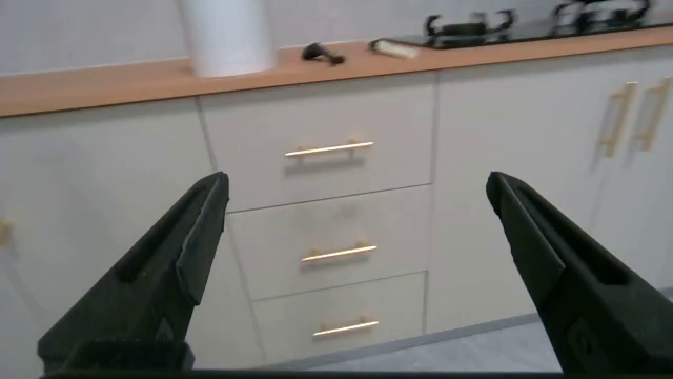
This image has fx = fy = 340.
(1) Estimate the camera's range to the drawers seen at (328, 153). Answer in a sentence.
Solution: The camera sees the drawers seen at (328, 153) at a depth of 650 mm.
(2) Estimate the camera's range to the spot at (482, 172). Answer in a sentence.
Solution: The camera sees the spot at (482, 172) at a depth of 744 mm.
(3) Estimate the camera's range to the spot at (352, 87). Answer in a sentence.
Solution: The camera sees the spot at (352, 87) at a depth of 596 mm.
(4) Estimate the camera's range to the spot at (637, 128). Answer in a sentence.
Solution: The camera sees the spot at (637, 128) at a depth of 775 mm.
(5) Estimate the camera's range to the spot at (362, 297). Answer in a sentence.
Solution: The camera sees the spot at (362, 297) at a depth of 836 mm.
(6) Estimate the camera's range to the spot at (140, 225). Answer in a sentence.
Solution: The camera sees the spot at (140, 225) at a depth of 636 mm.
